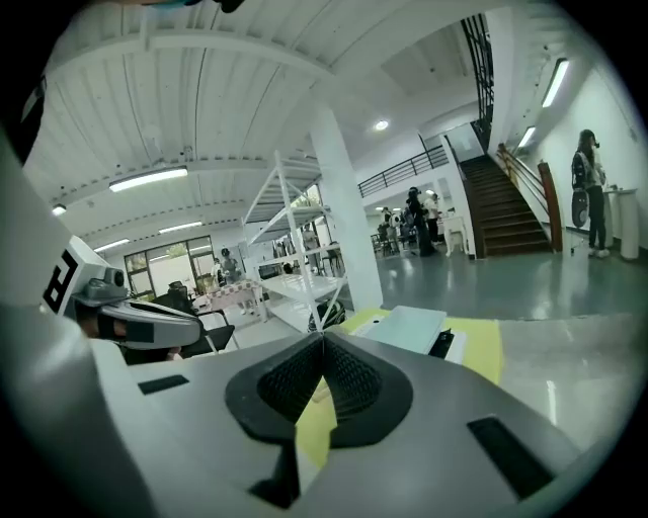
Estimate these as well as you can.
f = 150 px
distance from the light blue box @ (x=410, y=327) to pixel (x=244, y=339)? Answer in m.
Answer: The distance of the light blue box @ (x=410, y=327) from pixel (x=244, y=339) is about 2.36 m.
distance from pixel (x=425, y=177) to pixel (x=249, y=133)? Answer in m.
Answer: The distance of pixel (x=425, y=177) from pixel (x=249, y=133) is about 5.95 m.
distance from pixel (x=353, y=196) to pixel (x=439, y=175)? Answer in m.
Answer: The distance of pixel (x=353, y=196) from pixel (x=439, y=175) is about 5.46 m.
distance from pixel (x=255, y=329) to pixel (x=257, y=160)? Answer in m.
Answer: The distance of pixel (x=255, y=329) from pixel (x=257, y=160) is about 2.95 m.
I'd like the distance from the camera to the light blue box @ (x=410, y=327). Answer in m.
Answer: The light blue box @ (x=410, y=327) lies at roughly 0.36 m from the camera.
